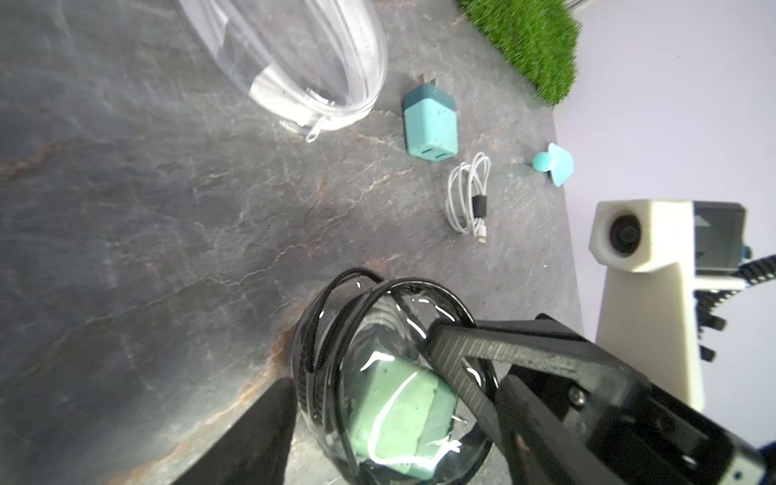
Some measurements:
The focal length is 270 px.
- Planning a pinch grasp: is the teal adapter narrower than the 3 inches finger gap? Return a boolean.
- True
